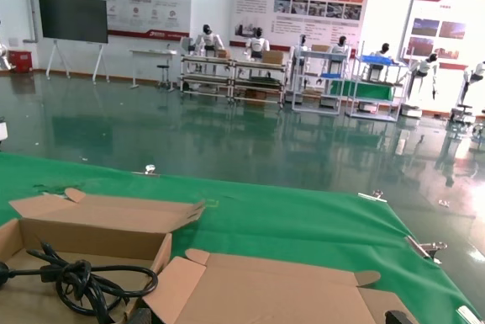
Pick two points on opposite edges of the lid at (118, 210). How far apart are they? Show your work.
Real size: about 32.3 cm
Edges: (14, 200), (197, 219)
Size in the image = sqrt((197 - 14)^2 + (219 - 200)^2) = 184 px
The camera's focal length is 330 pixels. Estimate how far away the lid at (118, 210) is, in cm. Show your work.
Distance from the camera = focal length * real size / size in the image = 330 * 32.3 / 184 = 57.9 cm
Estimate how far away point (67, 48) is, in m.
6.050
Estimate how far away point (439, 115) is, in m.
6.075
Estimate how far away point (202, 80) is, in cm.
563.3
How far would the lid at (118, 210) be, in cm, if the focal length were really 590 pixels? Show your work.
Distance from the camera = focal length * real size / size in the image = 590 * 32.3 / 184 = 103.6 cm
